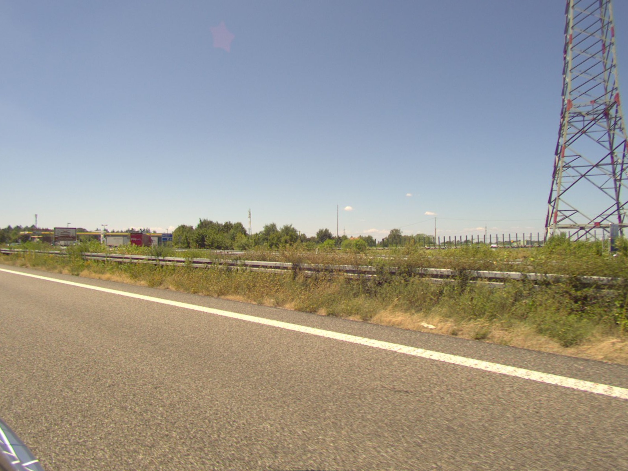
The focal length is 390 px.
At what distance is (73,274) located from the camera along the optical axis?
1653 cm

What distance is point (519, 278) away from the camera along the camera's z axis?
22.6 feet

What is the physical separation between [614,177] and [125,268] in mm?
53443

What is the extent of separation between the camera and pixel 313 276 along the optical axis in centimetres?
966

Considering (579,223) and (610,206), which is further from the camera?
(610,206)

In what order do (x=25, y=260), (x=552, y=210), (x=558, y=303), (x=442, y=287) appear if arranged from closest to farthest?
(x=558, y=303), (x=442, y=287), (x=25, y=260), (x=552, y=210)

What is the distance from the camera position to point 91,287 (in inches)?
476

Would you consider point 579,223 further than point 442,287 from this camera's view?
Yes

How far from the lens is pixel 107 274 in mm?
15759

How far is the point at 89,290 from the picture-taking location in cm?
1129

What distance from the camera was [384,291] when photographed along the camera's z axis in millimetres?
8008

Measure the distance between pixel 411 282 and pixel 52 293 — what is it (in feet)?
32.0

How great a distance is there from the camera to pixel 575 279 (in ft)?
20.6

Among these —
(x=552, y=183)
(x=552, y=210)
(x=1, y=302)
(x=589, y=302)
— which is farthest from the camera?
(x=552, y=183)

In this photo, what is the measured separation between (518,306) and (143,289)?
977 cm

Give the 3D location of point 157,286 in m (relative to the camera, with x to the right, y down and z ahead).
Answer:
(-4.83, 1.52, 12.01)

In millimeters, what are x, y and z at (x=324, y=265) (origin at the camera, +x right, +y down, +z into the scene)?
(264, 711, 9555)

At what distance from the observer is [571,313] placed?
5906mm

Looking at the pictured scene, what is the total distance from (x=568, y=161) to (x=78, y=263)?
5309cm

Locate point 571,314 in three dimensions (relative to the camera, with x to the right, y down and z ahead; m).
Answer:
(3.85, 1.15, 5.90)

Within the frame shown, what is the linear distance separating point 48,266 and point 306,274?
55.4 ft

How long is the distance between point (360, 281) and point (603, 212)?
193ft

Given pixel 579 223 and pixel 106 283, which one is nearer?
pixel 106 283
